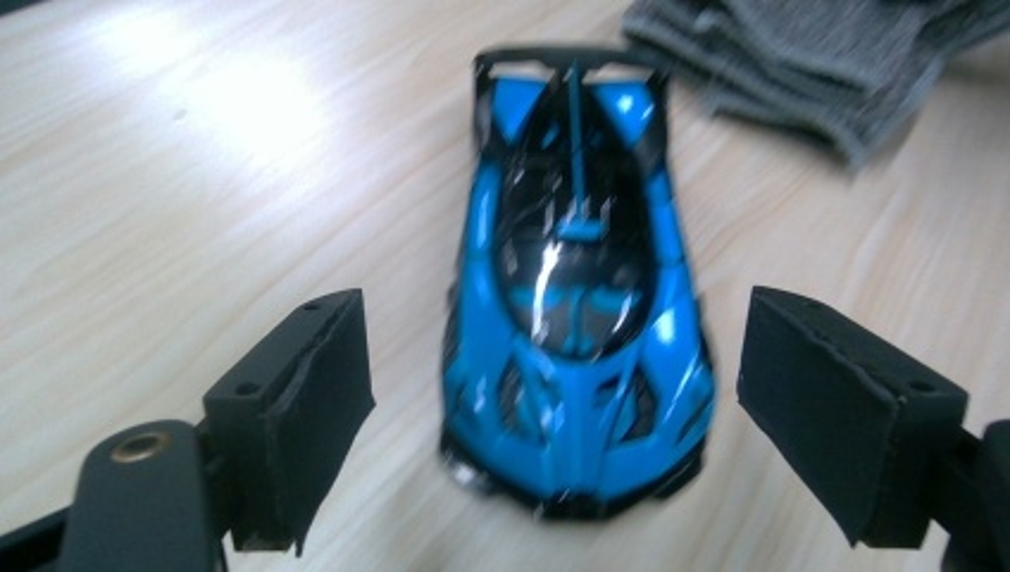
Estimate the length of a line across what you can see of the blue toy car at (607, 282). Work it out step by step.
True size ≈ 6.2 cm
Opposite edges: (457, 279), (691, 285)
Size in pixels = √((691 - 457)² + (285 - 279)²) = 234 px
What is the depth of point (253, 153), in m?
0.199
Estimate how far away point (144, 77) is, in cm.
22.6
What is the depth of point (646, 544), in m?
0.126
